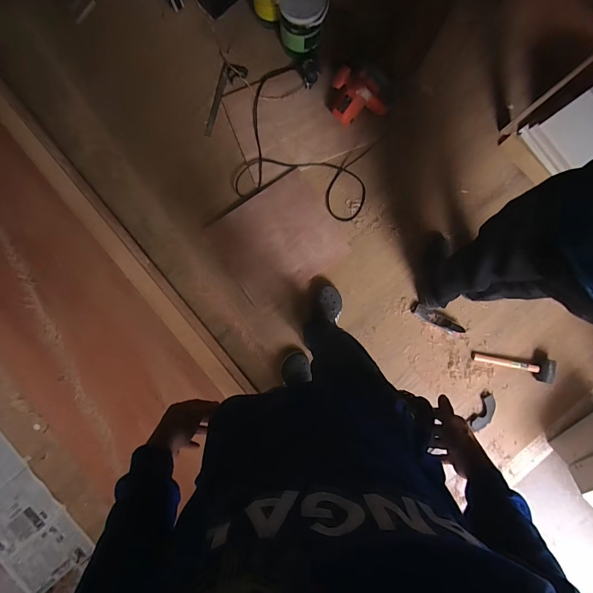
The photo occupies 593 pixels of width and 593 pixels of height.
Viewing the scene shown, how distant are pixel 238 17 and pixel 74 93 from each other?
730mm

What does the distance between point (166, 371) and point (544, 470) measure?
161.6 centimetres

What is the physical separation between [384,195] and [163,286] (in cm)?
97.2

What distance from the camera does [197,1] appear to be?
133.2cm

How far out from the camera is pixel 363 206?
1.425 meters

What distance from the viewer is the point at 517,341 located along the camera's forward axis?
141.5 cm

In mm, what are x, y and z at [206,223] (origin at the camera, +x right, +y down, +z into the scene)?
(-369, -299, 1424)

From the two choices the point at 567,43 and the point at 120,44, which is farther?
the point at 120,44

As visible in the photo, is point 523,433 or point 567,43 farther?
point 523,433

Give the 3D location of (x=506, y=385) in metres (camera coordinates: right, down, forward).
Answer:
(0.855, 0.363, 1.420)

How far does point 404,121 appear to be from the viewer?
4.441 ft

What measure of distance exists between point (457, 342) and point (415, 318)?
19.9 cm

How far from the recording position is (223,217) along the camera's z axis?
4.659 feet

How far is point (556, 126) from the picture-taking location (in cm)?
129.3

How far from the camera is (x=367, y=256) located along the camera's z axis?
1.423 m

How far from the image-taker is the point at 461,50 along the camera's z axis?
1.305 m

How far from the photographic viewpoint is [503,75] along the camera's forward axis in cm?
135.1

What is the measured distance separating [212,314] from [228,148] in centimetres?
68.4

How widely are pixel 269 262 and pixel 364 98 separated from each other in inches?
27.07

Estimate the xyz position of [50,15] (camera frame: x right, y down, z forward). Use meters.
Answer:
(-0.978, -1.117, 1.381)
